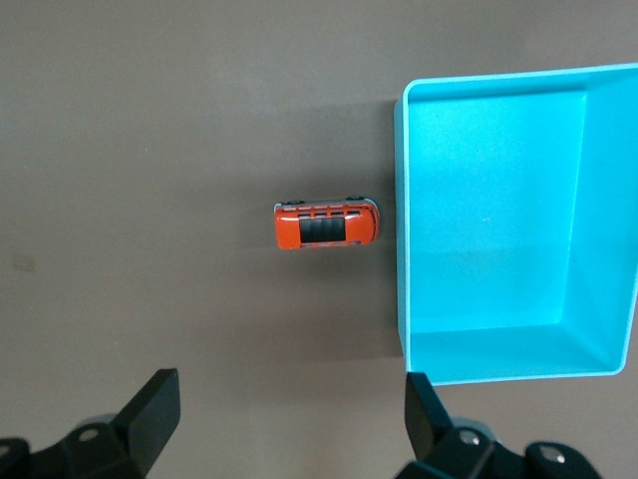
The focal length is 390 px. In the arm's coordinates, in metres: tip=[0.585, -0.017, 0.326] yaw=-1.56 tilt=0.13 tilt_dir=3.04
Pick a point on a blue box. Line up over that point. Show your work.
Blue box: at (516, 165)
Where the gripper would land: (312, 238)
Offset right in the image ≈ 0.244 m
Offset up in the image ≈ 0.071 m
Image right, in the arm's axes = (cos(yaw), sin(yaw)) = (cos(-1.56), sin(-1.56)) = (0.011, -1.000)
Image up, in the arm's axes = (-sin(yaw), cos(yaw)) = (1.000, 0.011)
Move = offset right * image right + offset up * image up = 0.244 * (0.011, -1.000) + 0.071 * (1.000, 0.011) = (0.074, -0.243) m
Goal = tip + move = (0.585, -0.017) + (0.074, -0.243) = (0.659, -0.260) m
Distance to move = sqrt(0.074^2 + (-0.243)^2) = 0.254 m
Lined up to begin with (within 0.02 m)? 0.254 >= 0.02, so no
